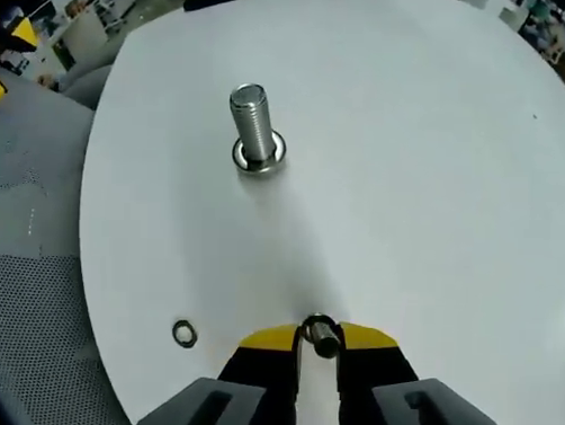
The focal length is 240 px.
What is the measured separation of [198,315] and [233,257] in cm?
4.6

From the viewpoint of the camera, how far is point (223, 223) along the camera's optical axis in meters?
0.158

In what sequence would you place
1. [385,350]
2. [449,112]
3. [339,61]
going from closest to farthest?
[385,350]
[449,112]
[339,61]

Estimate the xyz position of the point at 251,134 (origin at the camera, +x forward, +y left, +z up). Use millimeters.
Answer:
(129, 18, 44)

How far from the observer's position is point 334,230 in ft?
0.494

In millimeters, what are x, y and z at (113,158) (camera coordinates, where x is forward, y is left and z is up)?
(189, 171, 54)

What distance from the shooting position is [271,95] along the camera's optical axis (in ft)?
0.638

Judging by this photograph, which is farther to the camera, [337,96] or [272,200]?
[337,96]

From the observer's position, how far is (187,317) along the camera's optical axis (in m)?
0.139

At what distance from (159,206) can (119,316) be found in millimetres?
93

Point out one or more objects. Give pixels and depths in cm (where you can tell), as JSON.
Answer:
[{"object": "grey mesh chair", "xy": [21, 288]}, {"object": "white table", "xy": [438, 175], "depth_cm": 15.8}, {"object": "threaded steel stud", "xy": [252, 130], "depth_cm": 12.5}, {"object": "small metal washer", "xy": [185, 334], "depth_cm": 13.5}]

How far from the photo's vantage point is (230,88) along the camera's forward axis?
202 millimetres

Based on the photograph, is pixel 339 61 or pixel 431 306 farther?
pixel 339 61

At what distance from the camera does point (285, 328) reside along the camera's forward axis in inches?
3.88

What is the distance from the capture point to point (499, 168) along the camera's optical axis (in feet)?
0.516

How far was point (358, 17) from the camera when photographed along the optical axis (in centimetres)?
25.0

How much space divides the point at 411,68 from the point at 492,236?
0.651 feet

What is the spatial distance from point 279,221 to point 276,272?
3.3cm
